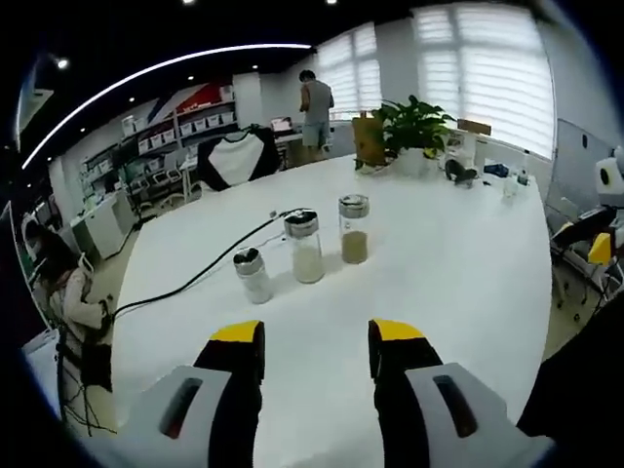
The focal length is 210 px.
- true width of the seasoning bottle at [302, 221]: 4.3 centimeters
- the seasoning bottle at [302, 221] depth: 30.0 centimeters
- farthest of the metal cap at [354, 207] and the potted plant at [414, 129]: the potted plant
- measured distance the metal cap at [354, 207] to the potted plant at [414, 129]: 63.1 centimeters
